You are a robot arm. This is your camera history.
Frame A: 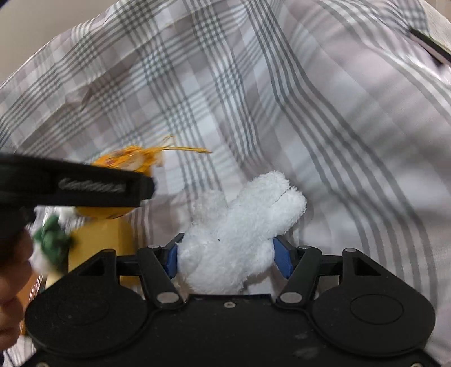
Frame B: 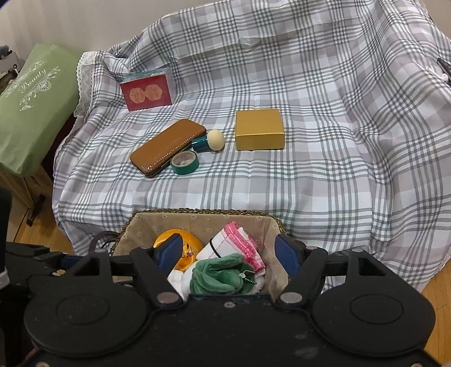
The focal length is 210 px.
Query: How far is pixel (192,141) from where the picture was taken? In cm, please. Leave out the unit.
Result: 37.0
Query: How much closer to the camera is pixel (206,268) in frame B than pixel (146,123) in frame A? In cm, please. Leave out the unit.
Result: 9.9
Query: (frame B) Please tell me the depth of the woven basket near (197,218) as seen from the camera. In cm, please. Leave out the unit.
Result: 30.1
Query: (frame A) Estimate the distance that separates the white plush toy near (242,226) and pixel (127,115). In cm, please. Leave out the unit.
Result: 28.2
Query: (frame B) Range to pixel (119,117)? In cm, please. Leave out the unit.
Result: 51.3
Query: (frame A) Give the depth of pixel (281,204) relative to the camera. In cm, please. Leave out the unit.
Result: 13.4
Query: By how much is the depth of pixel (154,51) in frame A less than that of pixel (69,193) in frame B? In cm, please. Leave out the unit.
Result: 10.5
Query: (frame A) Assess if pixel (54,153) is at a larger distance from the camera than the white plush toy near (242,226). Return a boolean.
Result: true
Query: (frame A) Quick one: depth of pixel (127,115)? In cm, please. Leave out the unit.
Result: 29.6
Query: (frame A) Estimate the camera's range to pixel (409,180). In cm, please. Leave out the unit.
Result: 8.3
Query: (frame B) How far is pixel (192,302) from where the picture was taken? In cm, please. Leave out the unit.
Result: 5.5
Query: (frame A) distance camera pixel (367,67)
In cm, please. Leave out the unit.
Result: 8.6
